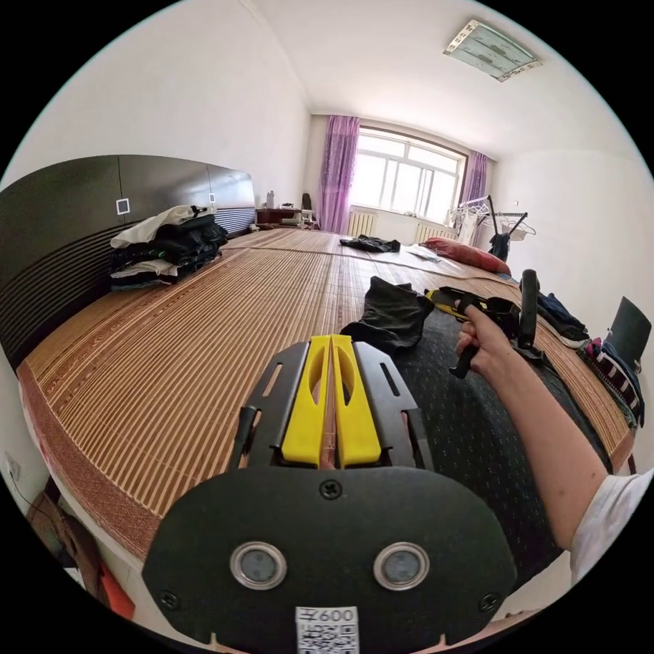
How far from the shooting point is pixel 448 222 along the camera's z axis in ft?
13.553

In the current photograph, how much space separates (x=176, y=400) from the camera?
242 mm

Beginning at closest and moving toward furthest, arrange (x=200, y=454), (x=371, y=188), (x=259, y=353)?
(x=200, y=454), (x=259, y=353), (x=371, y=188)

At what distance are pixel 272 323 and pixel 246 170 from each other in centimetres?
234.0

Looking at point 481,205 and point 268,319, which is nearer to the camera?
point 268,319

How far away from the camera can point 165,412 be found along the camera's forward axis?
21.9 cm

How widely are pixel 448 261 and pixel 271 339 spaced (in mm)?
1558

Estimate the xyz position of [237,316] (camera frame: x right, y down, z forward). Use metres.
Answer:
(-0.218, -0.028, 0.464)

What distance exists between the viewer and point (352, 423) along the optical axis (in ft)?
0.233

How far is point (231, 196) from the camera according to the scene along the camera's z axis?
1548mm

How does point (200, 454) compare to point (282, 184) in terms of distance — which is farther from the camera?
point (282, 184)

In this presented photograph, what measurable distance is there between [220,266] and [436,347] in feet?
2.757

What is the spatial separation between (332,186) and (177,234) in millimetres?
4585

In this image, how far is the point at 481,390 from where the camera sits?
0.325 metres

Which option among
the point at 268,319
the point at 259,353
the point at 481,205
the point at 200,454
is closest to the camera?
the point at 200,454

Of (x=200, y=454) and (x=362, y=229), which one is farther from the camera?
(x=362, y=229)

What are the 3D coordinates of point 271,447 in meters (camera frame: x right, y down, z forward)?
(-0.020, 0.042, 0.062)

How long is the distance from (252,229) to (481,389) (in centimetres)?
236.2

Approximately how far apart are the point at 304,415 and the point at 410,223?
5.453 meters

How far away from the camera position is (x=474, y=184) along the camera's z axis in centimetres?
332.0

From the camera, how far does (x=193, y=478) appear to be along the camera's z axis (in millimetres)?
157

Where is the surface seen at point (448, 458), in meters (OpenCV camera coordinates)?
(0.171, 0.181, 0.214)

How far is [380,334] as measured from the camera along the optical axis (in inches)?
16.94
